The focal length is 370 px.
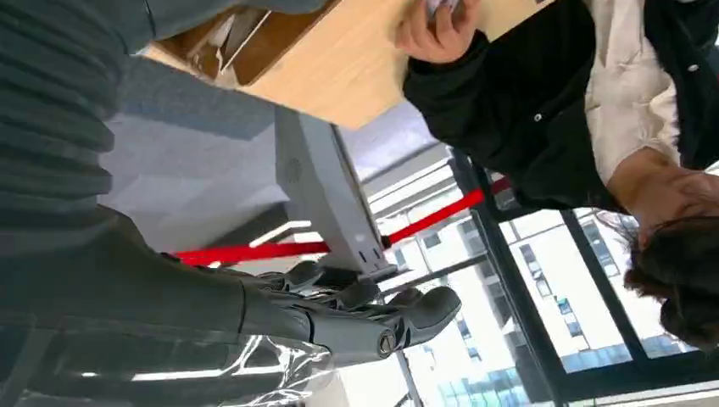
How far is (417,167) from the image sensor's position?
368.9 cm

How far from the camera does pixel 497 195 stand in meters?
1.05

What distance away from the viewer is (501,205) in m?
1.06

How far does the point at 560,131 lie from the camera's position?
2.198 ft

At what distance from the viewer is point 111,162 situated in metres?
1.89

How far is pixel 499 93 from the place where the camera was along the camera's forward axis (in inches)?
26.86

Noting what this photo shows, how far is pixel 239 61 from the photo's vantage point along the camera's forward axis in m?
0.26
